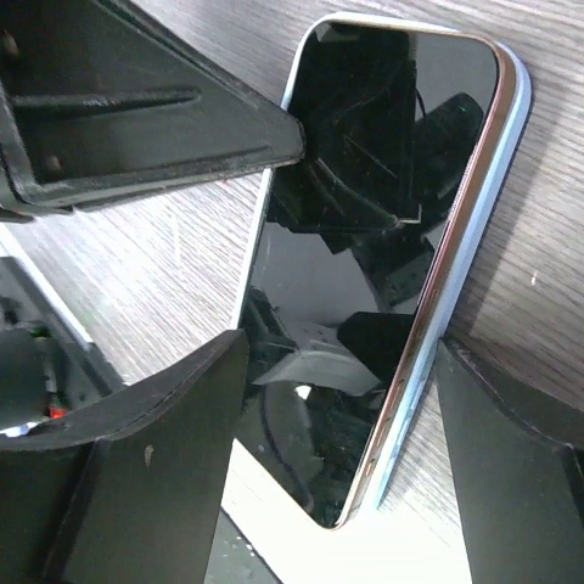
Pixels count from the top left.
Query: The phone at (411, 110) length? Roughly is fine.
Result: 6 inches.
